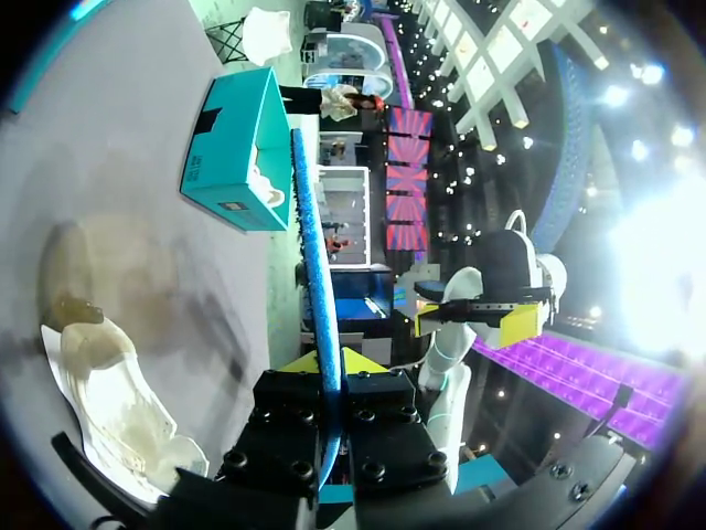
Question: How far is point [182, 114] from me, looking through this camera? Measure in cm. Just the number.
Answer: 27.8

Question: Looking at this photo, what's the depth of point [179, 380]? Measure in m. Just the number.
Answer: 0.298

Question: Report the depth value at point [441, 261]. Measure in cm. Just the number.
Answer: 675.1

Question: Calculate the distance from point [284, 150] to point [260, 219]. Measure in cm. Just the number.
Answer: 31.2

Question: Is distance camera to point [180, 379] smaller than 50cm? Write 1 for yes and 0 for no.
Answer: 1

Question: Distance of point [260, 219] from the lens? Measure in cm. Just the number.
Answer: 54.6

